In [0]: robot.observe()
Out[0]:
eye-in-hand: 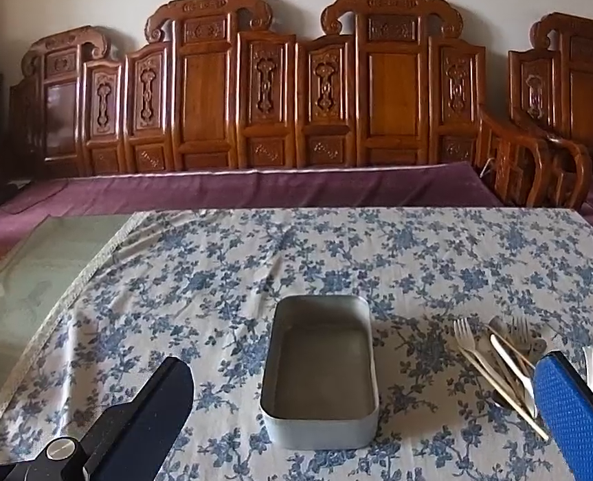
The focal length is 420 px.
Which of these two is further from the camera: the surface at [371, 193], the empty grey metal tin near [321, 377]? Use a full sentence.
Between the surface at [371, 193] and the empty grey metal tin near [321, 377], the one lying at greater depth is the surface at [371, 193].

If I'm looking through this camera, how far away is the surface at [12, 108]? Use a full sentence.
The surface at [12, 108] has a depth from the camera of 1.62 meters.

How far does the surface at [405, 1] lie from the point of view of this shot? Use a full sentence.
From the viewpoint of this photo, the surface at [405, 1] is 1.32 meters away.

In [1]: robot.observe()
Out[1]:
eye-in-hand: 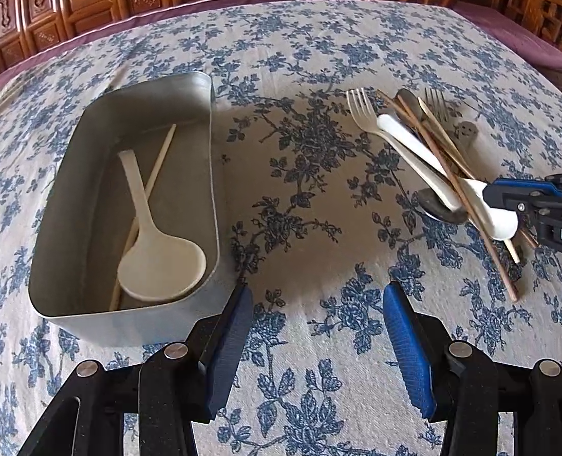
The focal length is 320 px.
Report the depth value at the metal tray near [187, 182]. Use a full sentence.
Measured from the camera, the metal tray near [187, 182] is 0.24 meters away.

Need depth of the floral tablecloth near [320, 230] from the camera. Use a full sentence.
By my estimate, the floral tablecloth near [320, 230] is 0.21 meters from the camera.

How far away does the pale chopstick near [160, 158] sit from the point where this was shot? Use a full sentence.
The depth of the pale chopstick near [160, 158] is 0.25 meters.

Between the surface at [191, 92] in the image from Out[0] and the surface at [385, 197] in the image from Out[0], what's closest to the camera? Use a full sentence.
For the surface at [191, 92] in the image from Out[0] versus the surface at [385, 197] in the image from Out[0], closer to the camera is the surface at [385, 197] in the image from Out[0].

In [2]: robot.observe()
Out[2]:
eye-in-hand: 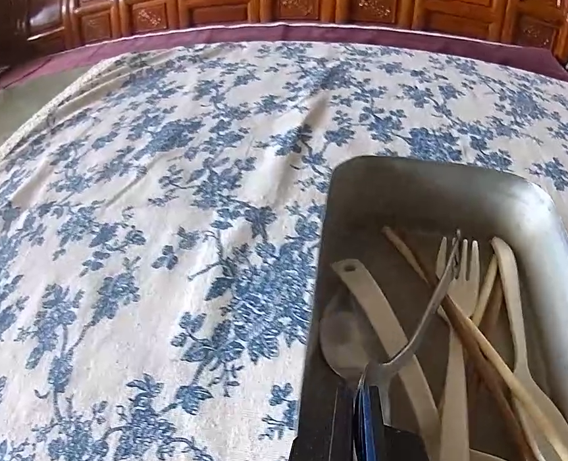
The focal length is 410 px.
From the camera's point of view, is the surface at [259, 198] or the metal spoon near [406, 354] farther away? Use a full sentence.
Checking the metal spoon near [406, 354] against the surface at [259, 198], the farther from the camera turns out to be the surface at [259, 198].

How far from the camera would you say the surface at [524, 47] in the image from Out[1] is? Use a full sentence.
The estimated depth of the surface at [524, 47] in the image from Out[1] from the camera is 0.66 meters.

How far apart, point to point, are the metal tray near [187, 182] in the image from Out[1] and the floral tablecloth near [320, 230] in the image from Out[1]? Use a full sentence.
The direct distance between the metal tray near [187, 182] in the image from Out[1] and the floral tablecloth near [320, 230] in the image from Out[1] works out to 0.11 meters.

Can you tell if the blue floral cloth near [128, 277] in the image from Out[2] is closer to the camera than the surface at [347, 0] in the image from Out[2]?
Yes.

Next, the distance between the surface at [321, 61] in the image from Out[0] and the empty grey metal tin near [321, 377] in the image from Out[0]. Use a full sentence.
Between the surface at [321, 61] in the image from Out[0] and the empty grey metal tin near [321, 377] in the image from Out[0], the distance is 1.25 meters.

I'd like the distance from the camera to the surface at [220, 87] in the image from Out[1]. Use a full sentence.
The distance between the camera and the surface at [220, 87] in the image from Out[1] comes out to 0.32 meters.

